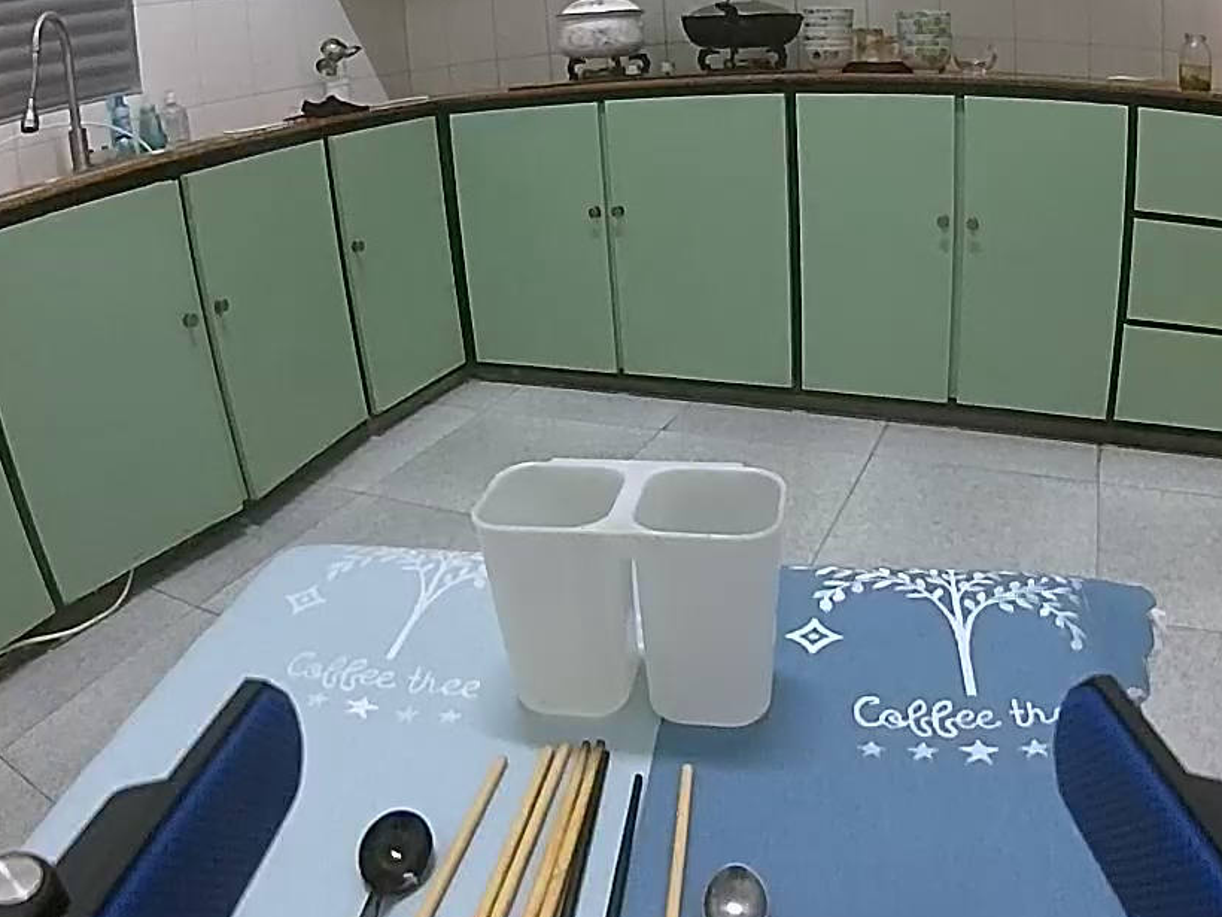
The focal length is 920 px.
Operator: Can you estimate how wide the white utensil holder seen at [589, 546] actually is? Round it.
Robot: approx. 6 inches
Operator: Give me the range from the camera to the white utensil holder seen at [589, 546]. Round it.
Robot: approx. 17 inches
Operator: From this vantage point, how far off is the spoon seen at [398, 843]? Round it.
Robot: approx. 15 inches
